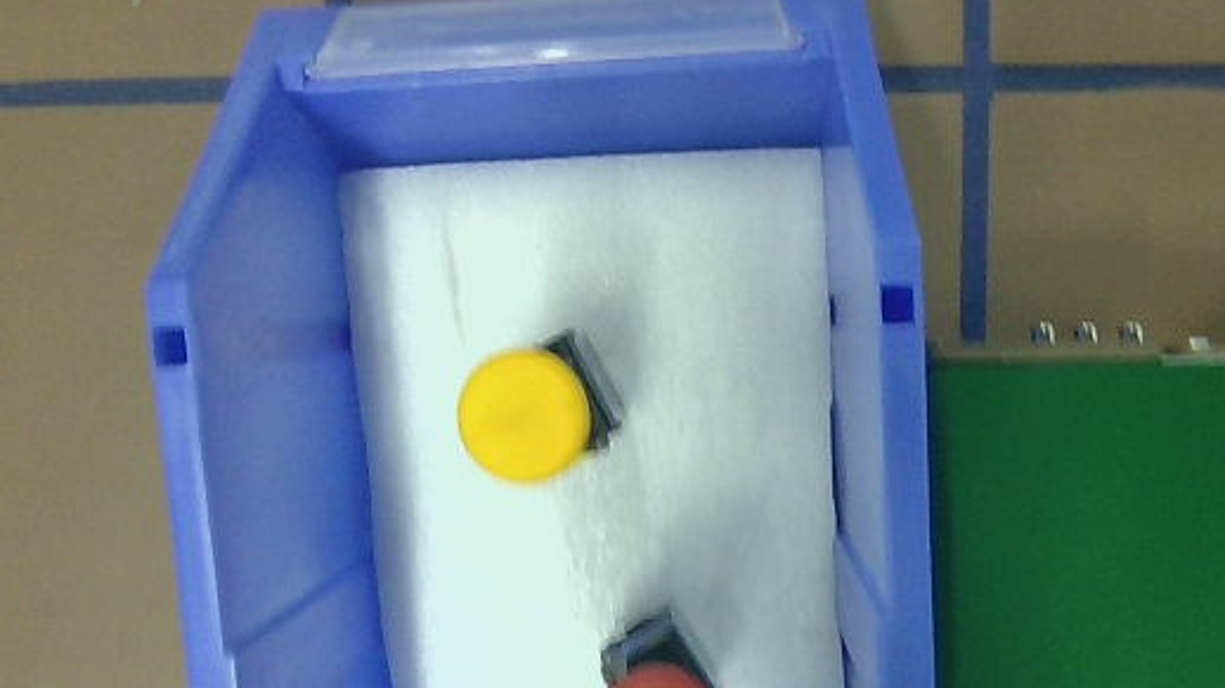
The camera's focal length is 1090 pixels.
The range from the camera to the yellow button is 32.8 centimeters.
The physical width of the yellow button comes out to 3.9 centimeters.
